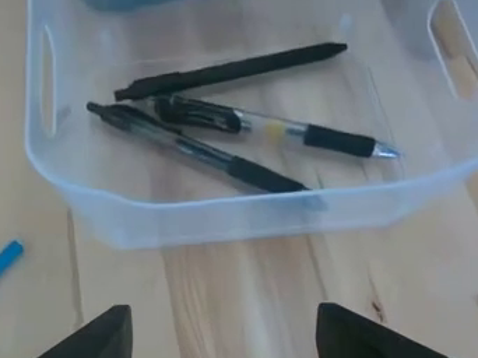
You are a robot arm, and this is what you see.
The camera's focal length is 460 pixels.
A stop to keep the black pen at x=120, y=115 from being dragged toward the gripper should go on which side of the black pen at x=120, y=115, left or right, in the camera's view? Right.
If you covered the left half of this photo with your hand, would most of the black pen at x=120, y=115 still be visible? No.
